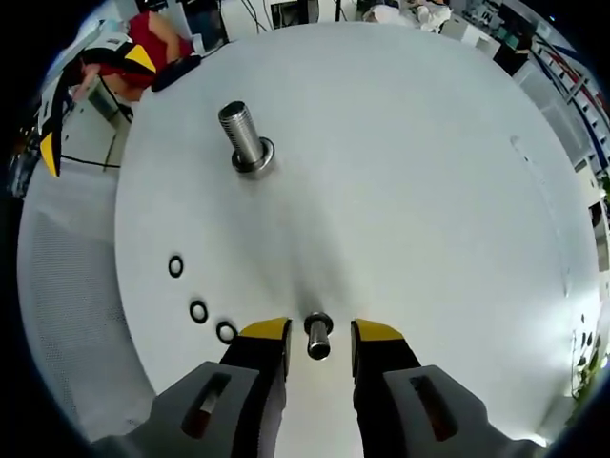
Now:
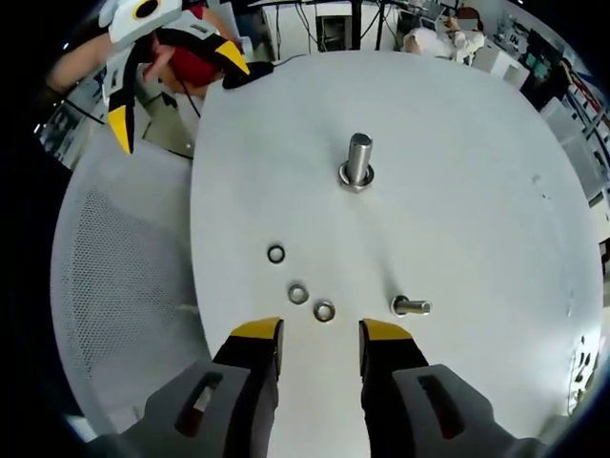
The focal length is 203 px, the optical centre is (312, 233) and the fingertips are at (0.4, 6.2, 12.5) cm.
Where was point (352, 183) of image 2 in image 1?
[250, 168]
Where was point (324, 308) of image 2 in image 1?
[227, 326]
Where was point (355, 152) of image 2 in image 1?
[231, 127]
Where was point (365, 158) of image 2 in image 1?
[249, 131]
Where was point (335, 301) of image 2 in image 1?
[238, 318]
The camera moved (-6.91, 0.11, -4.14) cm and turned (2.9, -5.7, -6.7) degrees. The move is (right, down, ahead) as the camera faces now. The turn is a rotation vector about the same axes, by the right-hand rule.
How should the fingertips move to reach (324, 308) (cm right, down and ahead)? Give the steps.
Match in image 1: (227, 326)
Lens distortion: too large to triangulate
Depth ≈ 17.5 cm
Right of the camera ≈ 1.1 cm
Down from the camera ≈ 6.8 cm
From the fingertips = (right, down, depth) - fingertips = (1.1, 6.8, 17.5) - (0.4, 6.2, 12.5) = (0.7, 0.6, 5.0) cm
Between the fingers? no
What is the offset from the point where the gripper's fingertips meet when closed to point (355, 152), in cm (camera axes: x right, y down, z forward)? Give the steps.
Match in image 1: (231, 127)
Lens distortion: too large to triangulate
Depth ≈ 15.8 cm
Right of the camera ≈ 3.7 cm
Down from the camera ≈ -6.8 cm
From the fingertips = (right, down, depth) - fingertips = (3.7, -6.8, 15.8) - (0.4, 6.2, 12.5) = (3.3, -13.0, 3.3) cm
Between the fingers? no
